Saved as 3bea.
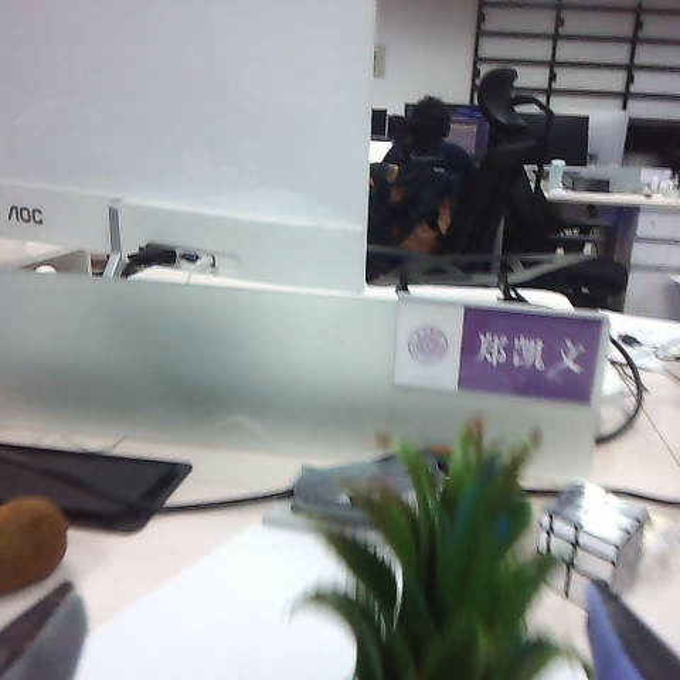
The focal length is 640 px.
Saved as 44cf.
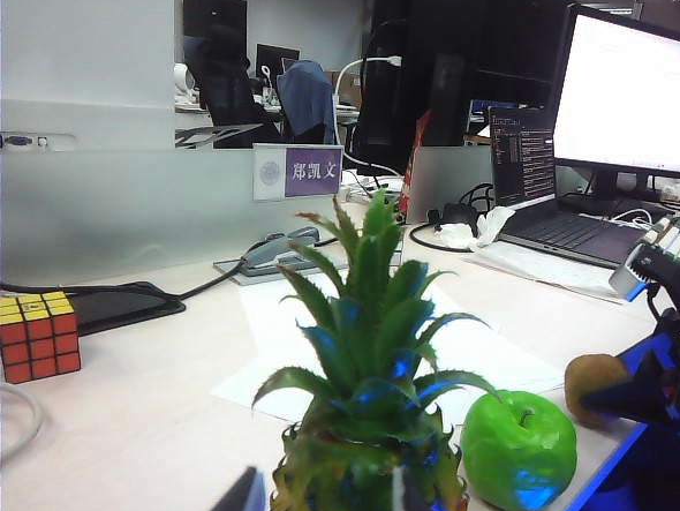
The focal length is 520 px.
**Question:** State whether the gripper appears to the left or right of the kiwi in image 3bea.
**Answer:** right

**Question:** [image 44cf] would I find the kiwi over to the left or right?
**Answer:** right

